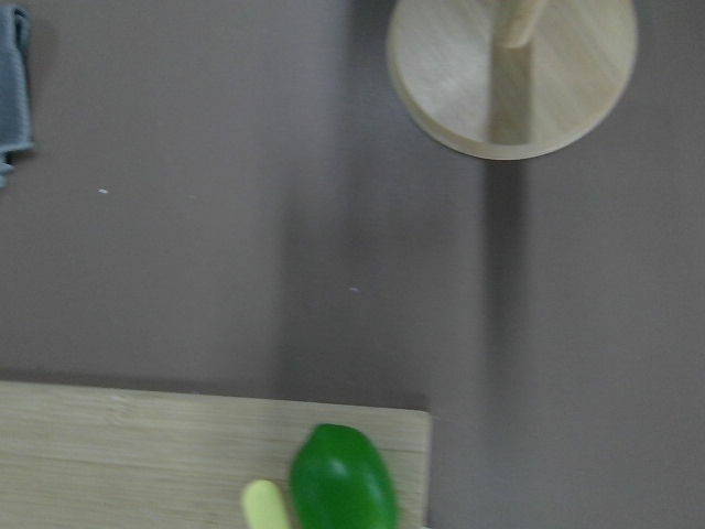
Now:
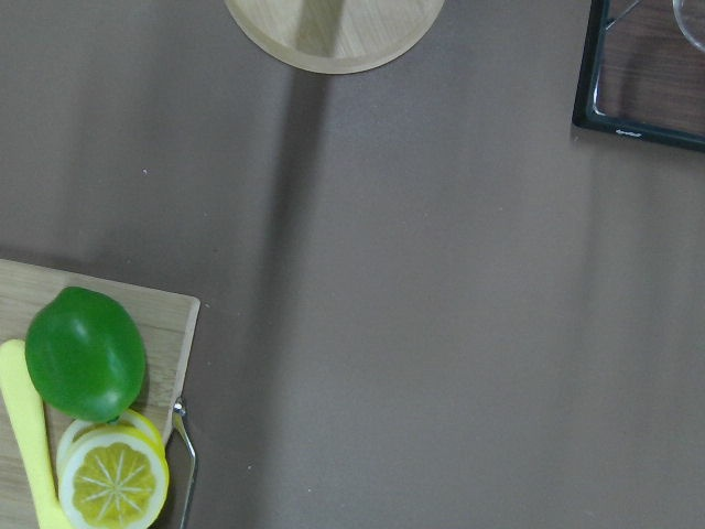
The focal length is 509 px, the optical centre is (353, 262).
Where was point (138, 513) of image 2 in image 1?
out of view
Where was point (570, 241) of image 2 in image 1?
out of view
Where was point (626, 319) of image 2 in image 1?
out of view
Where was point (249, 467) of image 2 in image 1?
out of view
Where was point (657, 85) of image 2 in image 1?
out of view
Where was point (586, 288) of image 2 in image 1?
out of view
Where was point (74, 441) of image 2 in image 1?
out of view
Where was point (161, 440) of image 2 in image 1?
out of view
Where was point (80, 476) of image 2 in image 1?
out of view
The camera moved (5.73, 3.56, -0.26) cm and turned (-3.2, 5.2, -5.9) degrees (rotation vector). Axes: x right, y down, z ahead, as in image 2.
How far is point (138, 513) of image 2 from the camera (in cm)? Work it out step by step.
In image 1: out of view, so can't triangulate
Depth by eye ≈ 27.5 cm
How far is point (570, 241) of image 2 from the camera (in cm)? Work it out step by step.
In image 1: out of view, so can't triangulate
Depth by eye ≈ 32.8 cm
